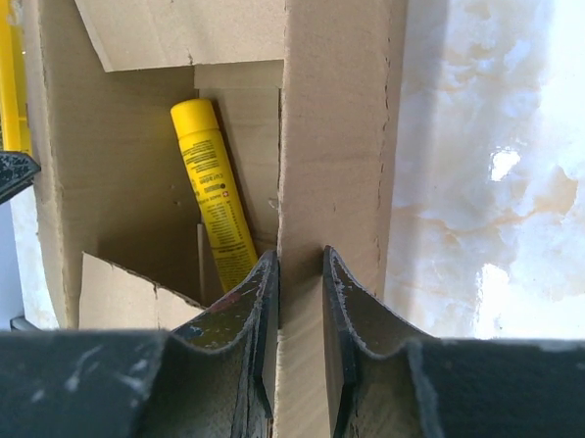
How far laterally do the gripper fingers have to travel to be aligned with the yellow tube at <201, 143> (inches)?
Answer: About 2.7 inches to the left.
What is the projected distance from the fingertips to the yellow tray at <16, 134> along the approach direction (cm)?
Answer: About 21.3 centimetres along the axis.
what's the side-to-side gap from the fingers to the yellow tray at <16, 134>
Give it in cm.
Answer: 28.7 centimetres to the left.
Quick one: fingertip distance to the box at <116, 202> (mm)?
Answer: It's 161 millimetres.
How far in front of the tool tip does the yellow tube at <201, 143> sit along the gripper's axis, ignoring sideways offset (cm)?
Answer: About 11.4 centimetres.
